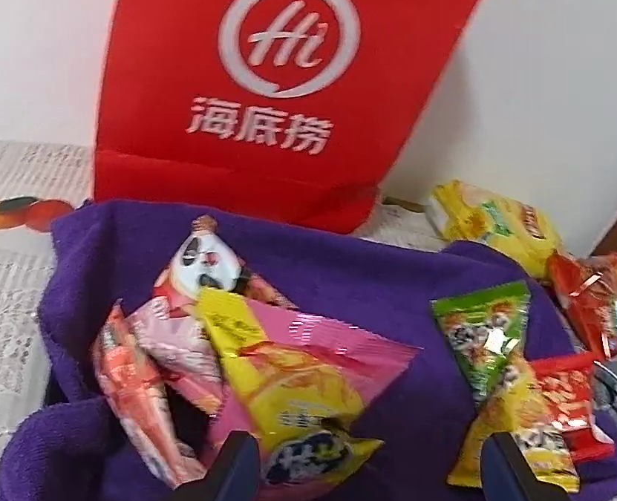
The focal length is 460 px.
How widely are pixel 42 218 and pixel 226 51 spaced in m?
0.17

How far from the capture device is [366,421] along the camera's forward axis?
0.777 ft

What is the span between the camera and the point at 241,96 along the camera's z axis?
0.937 ft

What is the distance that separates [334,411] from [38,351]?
0.537 feet

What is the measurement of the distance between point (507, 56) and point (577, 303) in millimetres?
265

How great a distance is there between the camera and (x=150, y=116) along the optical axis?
0.28 metres

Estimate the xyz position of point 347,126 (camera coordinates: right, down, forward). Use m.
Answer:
(0.025, -0.088, 0.314)

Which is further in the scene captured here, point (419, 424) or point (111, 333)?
point (419, 424)

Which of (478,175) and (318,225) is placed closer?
(318,225)

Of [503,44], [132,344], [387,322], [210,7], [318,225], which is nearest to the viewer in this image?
[132,344]

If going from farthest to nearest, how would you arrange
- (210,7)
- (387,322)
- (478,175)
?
(478,175) → (387,322) → (210,7)

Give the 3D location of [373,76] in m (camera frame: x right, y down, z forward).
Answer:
(0.040, -0.118, 0.291)

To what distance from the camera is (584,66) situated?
0.43 metres

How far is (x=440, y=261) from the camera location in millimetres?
346

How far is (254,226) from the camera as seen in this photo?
30.2 cm

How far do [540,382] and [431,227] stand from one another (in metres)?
0.24

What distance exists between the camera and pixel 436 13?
26.6 cm

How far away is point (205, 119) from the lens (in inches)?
11.52

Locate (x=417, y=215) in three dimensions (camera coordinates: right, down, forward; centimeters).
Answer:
(11.5, -3.9, 48.0)

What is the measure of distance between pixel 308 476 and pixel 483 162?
17.10 inches

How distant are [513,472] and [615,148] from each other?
1.956 ft

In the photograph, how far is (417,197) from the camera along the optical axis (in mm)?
512

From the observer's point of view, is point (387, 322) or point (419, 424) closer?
point (419, 424)
